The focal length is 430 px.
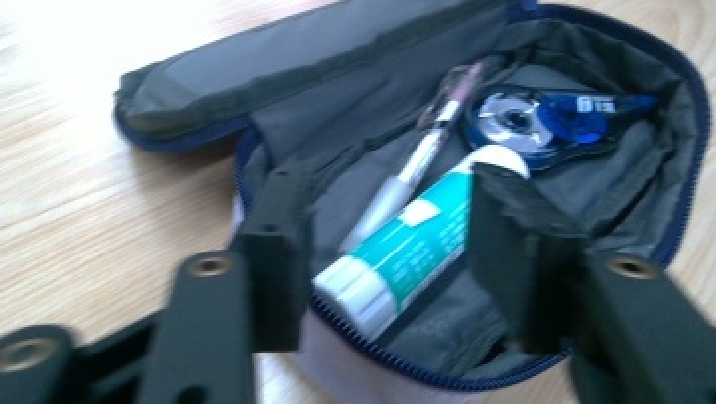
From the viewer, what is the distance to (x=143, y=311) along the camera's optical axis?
5.98 inches

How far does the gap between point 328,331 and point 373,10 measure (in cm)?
17.9

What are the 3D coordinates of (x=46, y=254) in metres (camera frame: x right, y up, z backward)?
(-0.120, -0.020, -0.162)

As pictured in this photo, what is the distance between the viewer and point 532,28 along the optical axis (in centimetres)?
23.5

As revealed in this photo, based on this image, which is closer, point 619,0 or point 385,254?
point 385,254

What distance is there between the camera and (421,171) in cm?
17.7

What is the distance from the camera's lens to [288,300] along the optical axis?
7.6cm

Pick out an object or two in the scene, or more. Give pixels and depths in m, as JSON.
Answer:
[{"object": "blue zip", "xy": [687, 202], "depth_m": 0.156}, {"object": "slim silver pen", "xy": [415, 165], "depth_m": 0.178}, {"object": "white-and-teal glue stick", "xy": [415, 244], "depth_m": 0.135}, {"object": "blue correction-tape dispenser", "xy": [550, 123], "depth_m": 0.200}]

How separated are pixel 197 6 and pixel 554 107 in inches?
9.02

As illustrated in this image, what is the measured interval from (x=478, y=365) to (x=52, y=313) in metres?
0.144

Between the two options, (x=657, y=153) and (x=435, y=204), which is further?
(x=657, y=153)

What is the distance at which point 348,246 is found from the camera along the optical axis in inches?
6.17

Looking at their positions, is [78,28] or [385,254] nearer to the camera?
[385,254]

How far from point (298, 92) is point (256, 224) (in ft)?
0.342

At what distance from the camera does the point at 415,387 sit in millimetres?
107

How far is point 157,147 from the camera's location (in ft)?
0.530

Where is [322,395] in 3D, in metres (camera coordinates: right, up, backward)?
(-0.012, -0.062, -0.140)

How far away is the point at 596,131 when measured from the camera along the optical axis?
0.202 metres
